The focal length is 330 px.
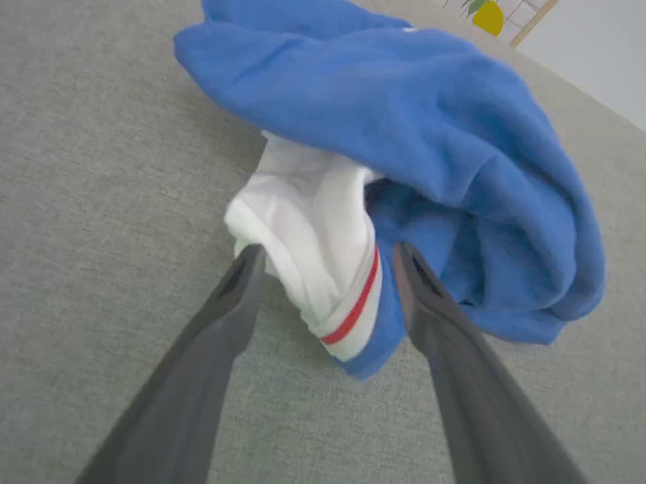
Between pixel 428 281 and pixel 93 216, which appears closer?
pixel 428 281

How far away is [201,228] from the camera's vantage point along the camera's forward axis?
0.155 m

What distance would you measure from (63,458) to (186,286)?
0.075 m

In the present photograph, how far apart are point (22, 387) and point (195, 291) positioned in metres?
0.070

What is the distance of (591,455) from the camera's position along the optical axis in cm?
18.6

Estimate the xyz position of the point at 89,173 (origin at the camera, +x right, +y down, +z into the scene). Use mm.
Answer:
(-109, -32, 146)

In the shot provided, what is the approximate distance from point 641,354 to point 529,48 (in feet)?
3.272

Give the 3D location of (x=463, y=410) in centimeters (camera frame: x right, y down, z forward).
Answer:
(2.7, 3.2, 6.3)

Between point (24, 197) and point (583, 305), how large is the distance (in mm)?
277

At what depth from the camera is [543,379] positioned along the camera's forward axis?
19.1 cm

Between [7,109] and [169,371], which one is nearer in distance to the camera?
[169,371]

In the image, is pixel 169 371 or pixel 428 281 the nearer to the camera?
pixel 169 371

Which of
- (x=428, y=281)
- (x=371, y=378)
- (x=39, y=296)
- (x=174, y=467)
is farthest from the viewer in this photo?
(x=371, y=378)

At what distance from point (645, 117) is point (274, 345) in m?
1.461

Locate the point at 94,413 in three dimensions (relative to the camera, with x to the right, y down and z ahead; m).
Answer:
(-0.086, 0.065, 0.121)

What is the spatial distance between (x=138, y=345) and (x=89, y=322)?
0.021 metres

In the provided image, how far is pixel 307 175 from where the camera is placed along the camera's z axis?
5.61 inches

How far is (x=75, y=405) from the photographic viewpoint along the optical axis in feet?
0.391

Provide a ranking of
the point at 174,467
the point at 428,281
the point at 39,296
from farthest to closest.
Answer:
the point at 39,296, the point at 428,281, the point at 174,467

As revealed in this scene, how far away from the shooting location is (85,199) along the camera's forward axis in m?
0.142

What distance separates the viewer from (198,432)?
0.203ft

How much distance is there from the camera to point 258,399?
0.463 ft

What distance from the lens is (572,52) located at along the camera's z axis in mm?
909
